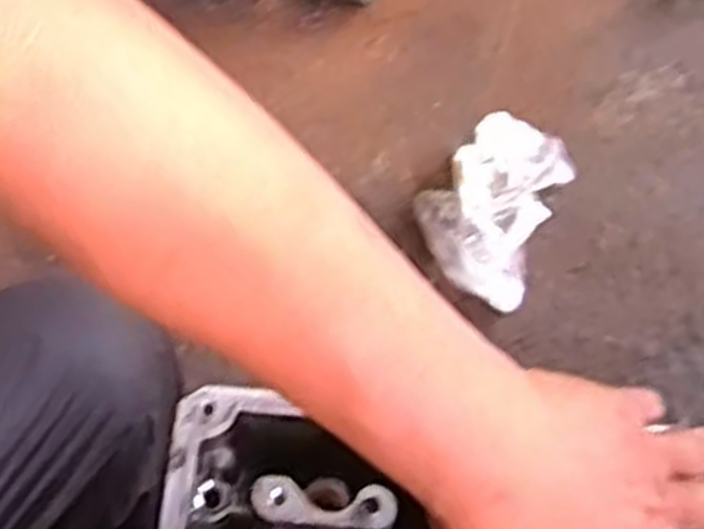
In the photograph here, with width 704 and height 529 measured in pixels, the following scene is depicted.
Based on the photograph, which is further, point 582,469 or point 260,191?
point 582,469

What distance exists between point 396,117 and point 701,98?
387 mm

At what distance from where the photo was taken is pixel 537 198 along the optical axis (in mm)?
1169

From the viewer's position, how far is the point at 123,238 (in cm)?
26.1

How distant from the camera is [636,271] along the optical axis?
113.0 cm

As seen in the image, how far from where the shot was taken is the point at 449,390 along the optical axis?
1.087ft

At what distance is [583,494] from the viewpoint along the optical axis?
0.371 meters

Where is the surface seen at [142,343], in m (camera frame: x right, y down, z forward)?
(-0.111, 0.042, 0.545)

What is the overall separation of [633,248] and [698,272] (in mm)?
71

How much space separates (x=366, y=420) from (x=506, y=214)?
0.812m

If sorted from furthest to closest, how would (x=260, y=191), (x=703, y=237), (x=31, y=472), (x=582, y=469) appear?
(x=703, y=237)
(x=31, y=472)
(x=582, y=469)
(x=260, y=191)

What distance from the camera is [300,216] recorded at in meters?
0.288

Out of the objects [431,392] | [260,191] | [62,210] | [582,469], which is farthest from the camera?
[582,469]

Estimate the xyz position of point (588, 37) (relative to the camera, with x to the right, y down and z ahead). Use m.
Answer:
(0.292, -0.281, 1.287)

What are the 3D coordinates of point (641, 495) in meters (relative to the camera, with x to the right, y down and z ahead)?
(0.105, 0.084, 0.396)

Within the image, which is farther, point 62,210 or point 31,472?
point 31,472

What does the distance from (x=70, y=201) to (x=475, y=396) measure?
0.154 meters

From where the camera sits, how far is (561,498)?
1.187 feet

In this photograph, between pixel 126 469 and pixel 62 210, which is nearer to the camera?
pixel 62 210

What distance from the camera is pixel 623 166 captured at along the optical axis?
1198 mm

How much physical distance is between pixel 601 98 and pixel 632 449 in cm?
90.3

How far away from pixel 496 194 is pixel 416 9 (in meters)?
0.275

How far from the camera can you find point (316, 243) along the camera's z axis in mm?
290
